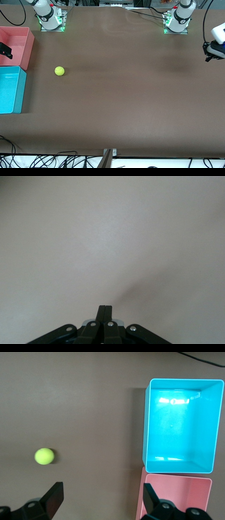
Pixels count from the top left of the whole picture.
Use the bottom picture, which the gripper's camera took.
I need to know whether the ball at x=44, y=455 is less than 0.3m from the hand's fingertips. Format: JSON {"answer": false}
